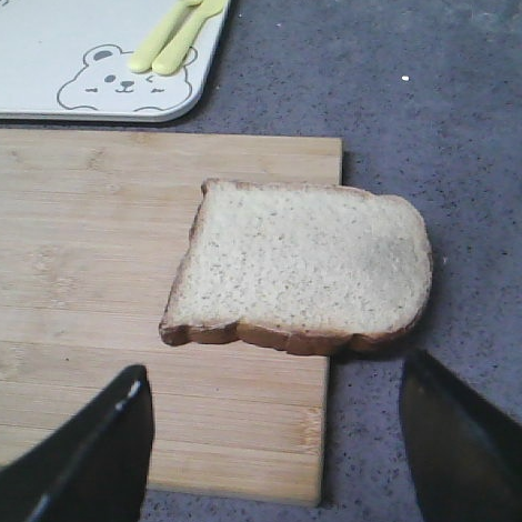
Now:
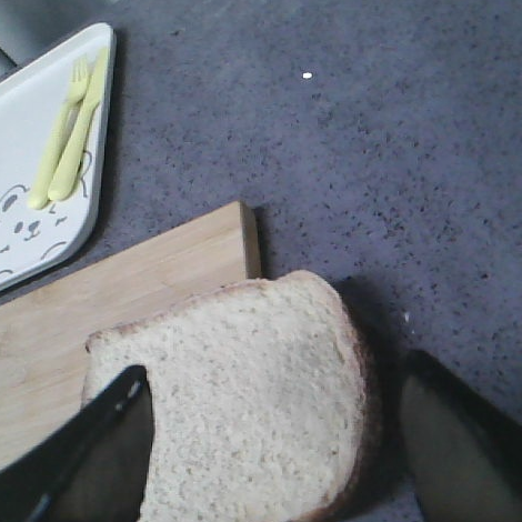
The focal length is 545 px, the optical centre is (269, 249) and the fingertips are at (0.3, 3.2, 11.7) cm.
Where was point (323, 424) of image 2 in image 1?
[397, 289]
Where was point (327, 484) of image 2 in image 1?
[392, 321]
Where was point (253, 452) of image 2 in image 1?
[341, 290]
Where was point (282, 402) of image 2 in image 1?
[368, 269]
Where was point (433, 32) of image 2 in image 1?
[508, 92]
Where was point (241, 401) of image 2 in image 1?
[336, 259]
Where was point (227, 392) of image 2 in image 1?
[325, 250]
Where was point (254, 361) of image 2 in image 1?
[351, 239]
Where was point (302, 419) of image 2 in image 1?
[381, 282]
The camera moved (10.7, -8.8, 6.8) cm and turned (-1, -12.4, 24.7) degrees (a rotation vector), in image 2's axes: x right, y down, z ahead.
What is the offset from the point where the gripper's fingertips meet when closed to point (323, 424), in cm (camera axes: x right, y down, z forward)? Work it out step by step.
Same point in image 1: (397, 289)
Lens distortion: small
With the camera's turn undone = (397, 289) rotated by (1, 12.4, -24.7) degrees = (530, 194)
Disparity in y = 194 - 424 = -230 px
Pixels from centre = 194 - 249 = -55 px
Depth = (focal length * move down - pixels from centre * move ahead) / disparity = (545 * (-8.8) - (-55) * 6.8) / (-230) = (-4796 - (-374)) / (-230) = -4422 / (-230) = 19.2 cm
Right of the camera = (x - centre x) * depth / focal length = (323 - 269) * 19.2 / 545 = 1.9 cm
Down from the camera = (y - centre y) * depth / focal length = (424 - 249) * 19.2 / 545 = 6.2 cm
From the fingertips = (right, down, depth) - fingertips = (1.9, 6.2, 19.2) - (0.3, 3.2, 11.7) = (1.6, 3.0, 7.5) cm
Between the fingers? no
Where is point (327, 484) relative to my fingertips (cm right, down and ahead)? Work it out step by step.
Same point in image 1: (392, 321)
Lens distortion: small
With the camera's turn undone = (392, 321) rotated by (1, 12.4, -24.7) degrees = (540, 228)
Disparity in y = 228 - 484 = -256 px
Pixels from centre = 228 - 249 = -21 px
Depth = (focal length * move down - pixels from centre * move ahead) / disparity = (545 * (-8.8) - (-21) * 6.8) / (-256) = (-4796 - (-142.8)) / (-256) = -4653.2 / (-256) = 18.2 cm
Right of the camera = (x - centre x) * depth / focal length = (327 - 269) * 18.2 / 545 = 1.9 cm
Down from the camera = (y - centre y) * depth / focal length = (484 - 249) * 18.2 / 545 = 7.8 cm
From the fingertips = (right, down, depth) - fingertips = (1.9, 7.8, 18.2) - (0.3, 3.2, 11.7) = (1.6, 4.6, 6.5) cm
Between the fingers? no
